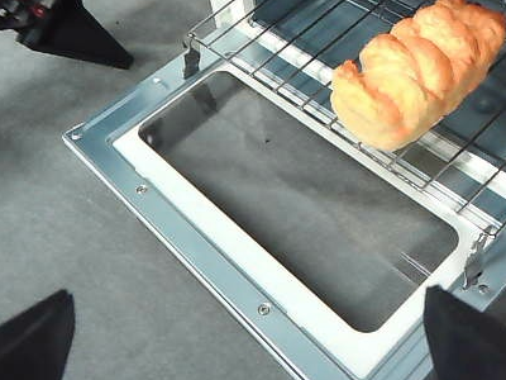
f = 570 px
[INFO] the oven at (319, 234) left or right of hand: right
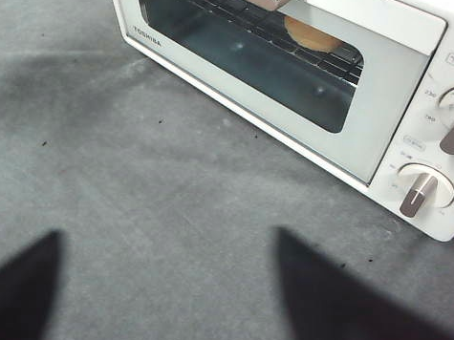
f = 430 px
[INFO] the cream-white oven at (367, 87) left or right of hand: right
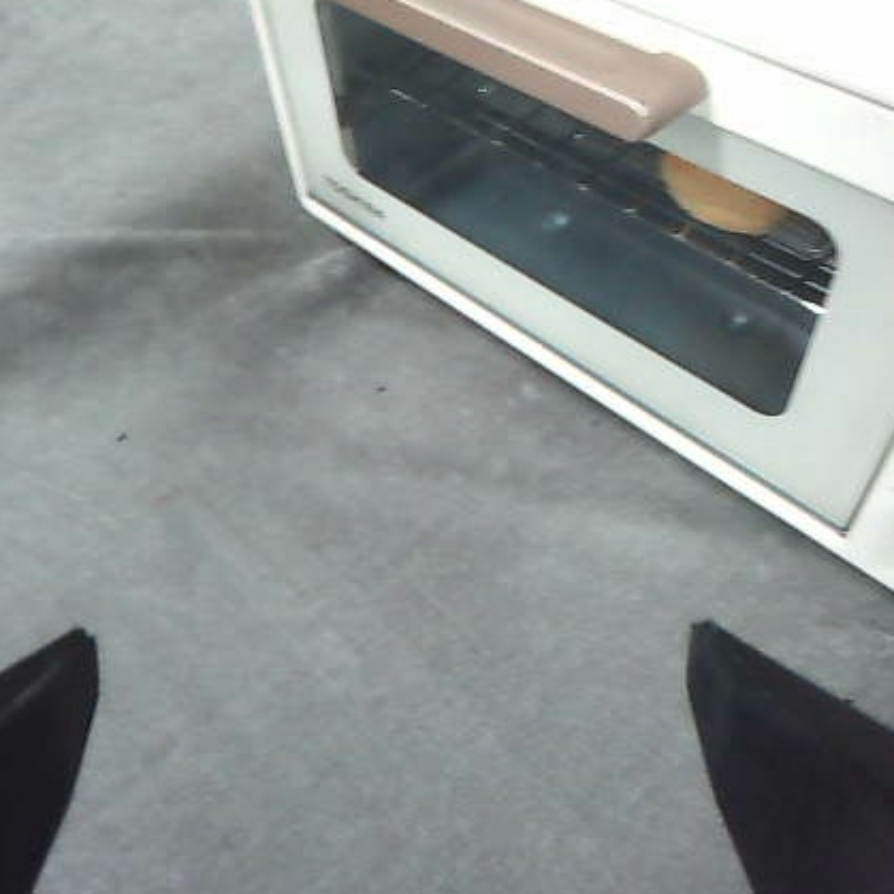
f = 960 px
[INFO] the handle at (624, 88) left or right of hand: right
